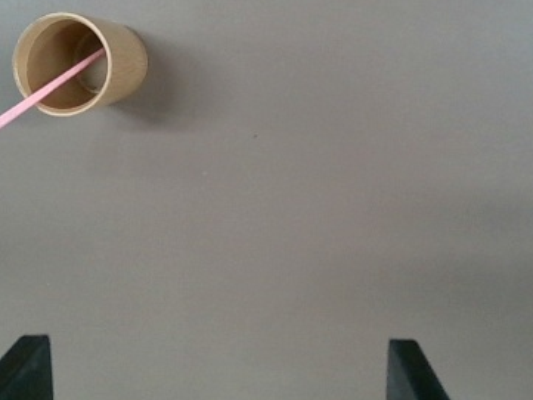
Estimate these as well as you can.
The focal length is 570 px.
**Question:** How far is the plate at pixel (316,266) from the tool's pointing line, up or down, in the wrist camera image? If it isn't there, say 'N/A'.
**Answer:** N/A

**Question:** Please tell me how far I should go up or down in the tool frame to center on the chopstick at pixel (16,111). If it isn't there, say 'N/A'.
**Answer:** Up by 53 millimeters

